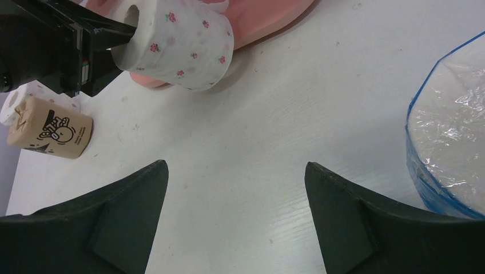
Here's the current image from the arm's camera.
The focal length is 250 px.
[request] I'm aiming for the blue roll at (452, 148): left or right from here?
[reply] right
